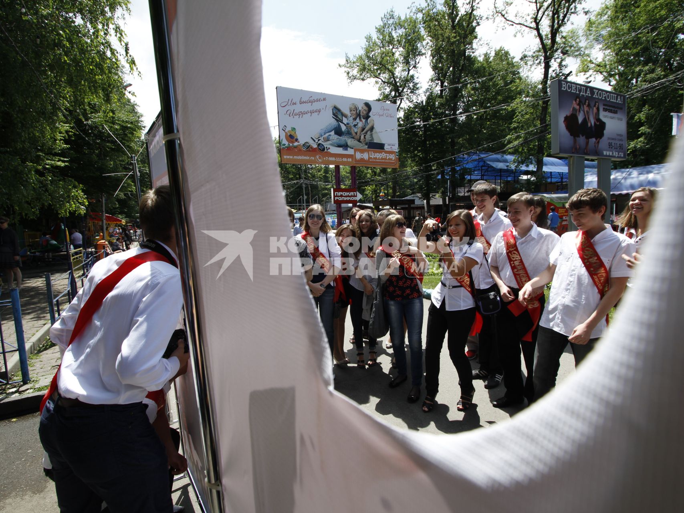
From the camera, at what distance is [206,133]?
1019 millimetres

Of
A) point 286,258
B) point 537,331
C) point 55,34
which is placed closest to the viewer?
point 286,258

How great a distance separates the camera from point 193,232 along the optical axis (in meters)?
1.29

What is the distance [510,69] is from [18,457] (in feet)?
112

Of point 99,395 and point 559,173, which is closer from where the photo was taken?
point 99,395

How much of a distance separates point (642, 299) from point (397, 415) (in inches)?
145

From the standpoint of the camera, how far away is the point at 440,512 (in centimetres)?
56

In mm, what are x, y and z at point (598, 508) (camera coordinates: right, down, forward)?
(262, 256, 394)

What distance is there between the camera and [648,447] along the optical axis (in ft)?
1.15

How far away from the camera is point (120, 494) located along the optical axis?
1486mm

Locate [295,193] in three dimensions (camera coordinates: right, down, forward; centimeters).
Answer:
(-784, -1069, 6724)

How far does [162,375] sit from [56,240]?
22311 millimetres

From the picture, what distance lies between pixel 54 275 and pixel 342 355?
1286 centimetres

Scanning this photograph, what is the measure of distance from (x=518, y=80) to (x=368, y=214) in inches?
1102

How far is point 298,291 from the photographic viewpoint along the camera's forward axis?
2.51ft

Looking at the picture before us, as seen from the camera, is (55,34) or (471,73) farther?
(471,73)

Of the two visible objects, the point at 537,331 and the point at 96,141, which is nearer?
the point at 537,331

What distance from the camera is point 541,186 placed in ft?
92.9

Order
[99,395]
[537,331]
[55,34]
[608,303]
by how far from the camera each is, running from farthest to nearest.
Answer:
[55,34]
[537,331]
[608,303]
[99,395]

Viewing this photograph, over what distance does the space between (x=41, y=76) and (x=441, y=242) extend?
35.9 ft

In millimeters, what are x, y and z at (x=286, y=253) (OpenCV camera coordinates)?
(-113, -6, 810)

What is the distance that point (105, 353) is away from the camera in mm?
1415

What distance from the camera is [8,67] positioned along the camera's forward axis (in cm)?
918
